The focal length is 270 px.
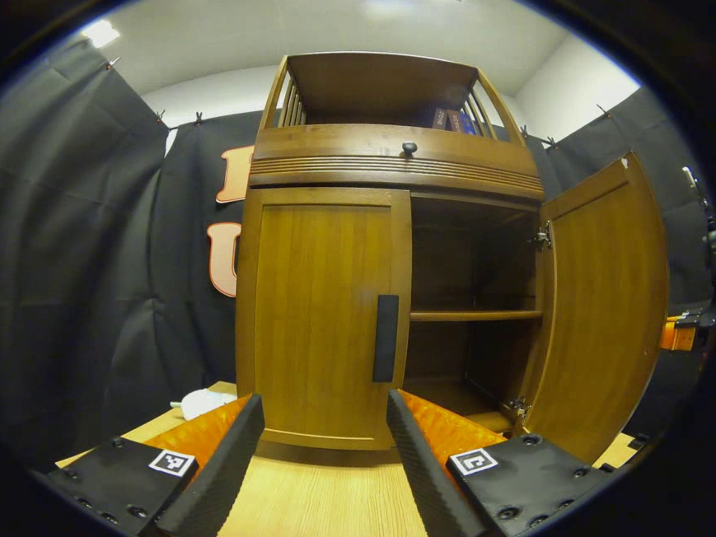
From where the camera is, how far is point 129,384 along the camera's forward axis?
61.4 cm

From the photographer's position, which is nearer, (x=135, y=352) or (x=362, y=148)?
(x=362, y=148)

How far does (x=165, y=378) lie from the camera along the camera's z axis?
2.502 feet

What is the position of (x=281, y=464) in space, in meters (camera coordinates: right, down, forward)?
(-0.142, 0.466, 0.386)

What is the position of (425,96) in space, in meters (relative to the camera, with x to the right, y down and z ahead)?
(0.249, -0.648, 0.684)

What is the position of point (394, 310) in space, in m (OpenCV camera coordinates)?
(0.054, 0.068, 0.377)

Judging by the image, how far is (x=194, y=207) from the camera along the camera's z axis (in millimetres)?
932

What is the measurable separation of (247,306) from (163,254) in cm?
78.4

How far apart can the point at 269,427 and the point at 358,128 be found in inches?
26.27

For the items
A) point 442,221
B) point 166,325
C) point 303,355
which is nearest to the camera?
point 303,355

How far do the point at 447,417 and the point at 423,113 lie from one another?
3.295 ft

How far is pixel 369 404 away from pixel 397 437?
1.084 ft

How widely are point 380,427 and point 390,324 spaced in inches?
9.11

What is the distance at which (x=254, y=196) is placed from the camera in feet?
1.374

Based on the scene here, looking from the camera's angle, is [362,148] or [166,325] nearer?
[362,148]

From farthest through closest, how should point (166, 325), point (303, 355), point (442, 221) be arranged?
point (166, 325)
point (442, 221)
point (303, 355)

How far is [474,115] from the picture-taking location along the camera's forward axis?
621 millimetres

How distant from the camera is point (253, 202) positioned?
41.8 cm

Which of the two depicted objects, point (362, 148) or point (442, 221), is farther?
point (442, 221)

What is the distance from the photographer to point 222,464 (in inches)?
2.40

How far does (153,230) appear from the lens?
0.853 metres

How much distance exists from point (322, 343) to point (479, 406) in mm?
456

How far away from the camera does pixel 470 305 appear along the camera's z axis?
76.0 centimetres
